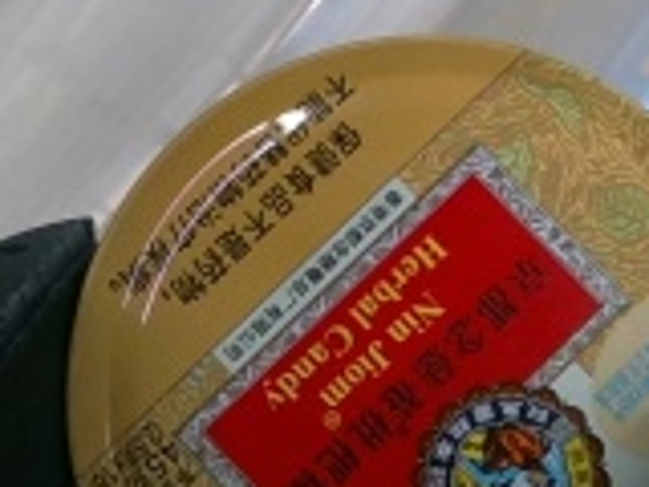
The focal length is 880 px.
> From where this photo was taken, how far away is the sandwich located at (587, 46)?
No sandwich in view, so I can't say.
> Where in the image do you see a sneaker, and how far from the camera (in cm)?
There isn't a sneaker in this view.
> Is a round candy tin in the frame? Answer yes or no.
Yes.
